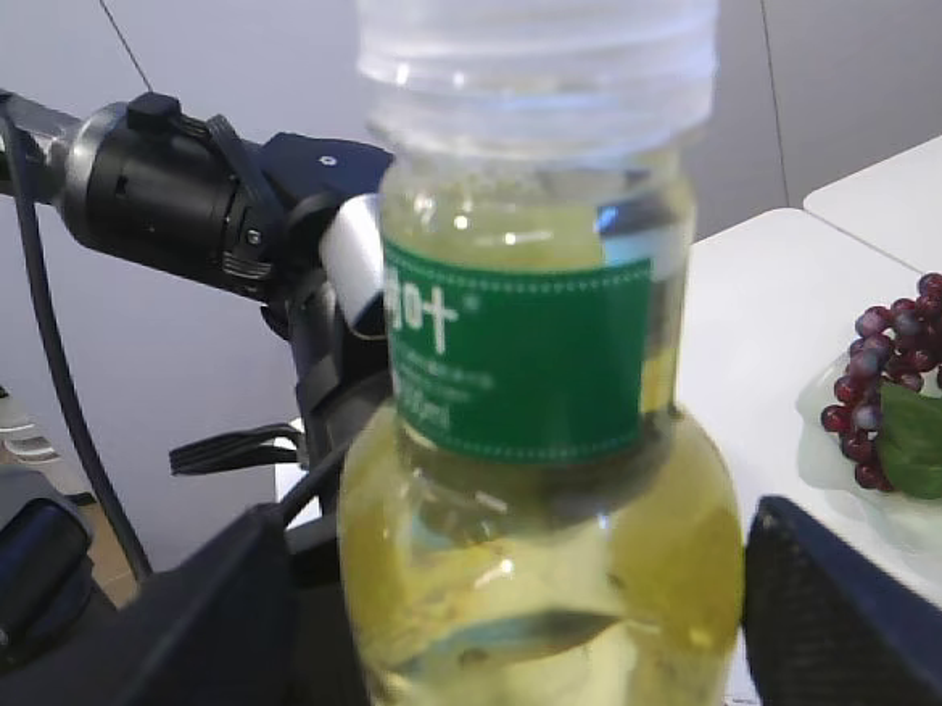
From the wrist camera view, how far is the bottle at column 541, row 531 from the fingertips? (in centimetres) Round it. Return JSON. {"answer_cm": 2}
